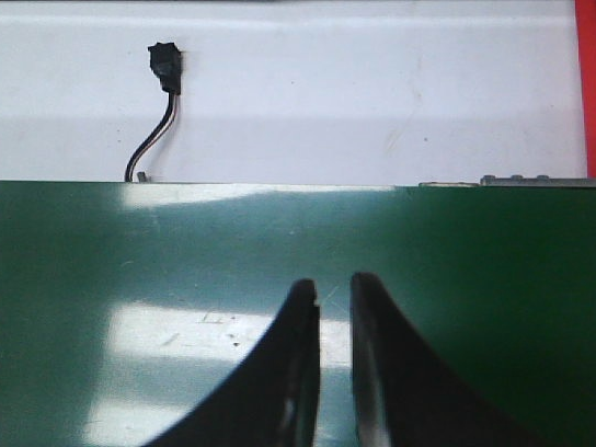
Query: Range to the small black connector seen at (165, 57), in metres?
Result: The depth is 0.404 metres.
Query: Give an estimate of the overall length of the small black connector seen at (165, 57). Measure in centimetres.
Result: That's around 3.6 centimetres.
